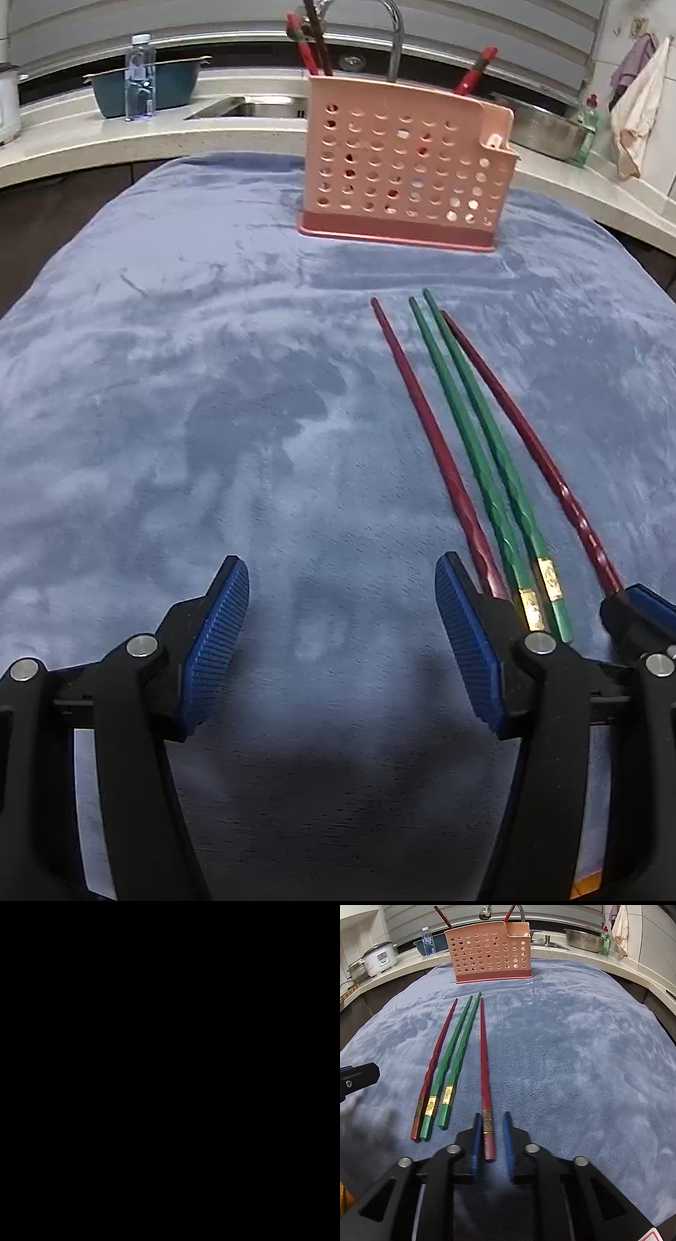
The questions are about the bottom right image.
Operator: hey which is further back, the pink basket seen at (490,956) or the red chopstick seen at (485,1070)
Robot: The pink basket.
Operator: Range to pixel (404,1045) (cm)?
Robot: 18.5cm.
Operator: What's the distance between the pink basket seen at (490,956) and the red chopstick seen at (485,1070) (cm)?
Robot: 28.2cm.
Operator: Give me the range from the camera to pixel (481,1183). Measure in cm.
Robot: 9.0cm.
Operator: From the camera's viewpoint, is pixel (464,1111) closer in than pixel (376,1012)? Answer yes or no.
Robot: Yes.
